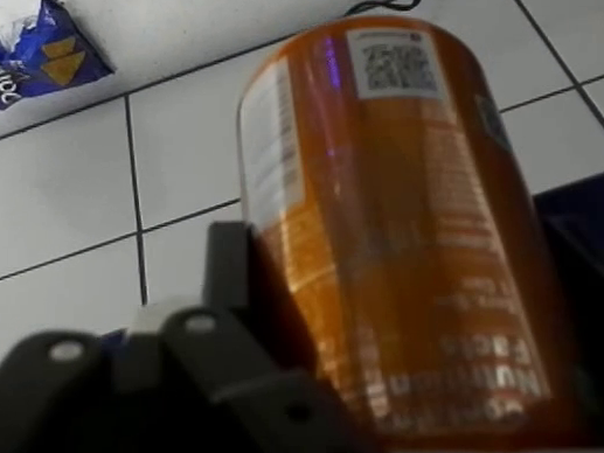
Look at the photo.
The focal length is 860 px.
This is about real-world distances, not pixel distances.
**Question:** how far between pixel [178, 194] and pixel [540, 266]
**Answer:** 65.2 centimetres

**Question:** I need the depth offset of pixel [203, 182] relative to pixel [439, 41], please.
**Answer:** 61.0 centimetres behind.

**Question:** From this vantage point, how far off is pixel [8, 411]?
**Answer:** 10.3 centimetres.

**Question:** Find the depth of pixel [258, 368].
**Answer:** About 11.4 centimetres.

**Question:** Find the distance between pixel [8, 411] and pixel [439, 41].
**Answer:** Around 10.4 centimetres.

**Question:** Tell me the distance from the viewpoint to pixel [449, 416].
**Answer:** The depth is 11.7 centimetres.

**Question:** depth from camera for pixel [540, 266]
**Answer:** Pixel [540, 266] sits about 13.9 centimetres away.

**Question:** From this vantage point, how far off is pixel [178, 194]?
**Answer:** I'd estimate 77.2 centimetres.

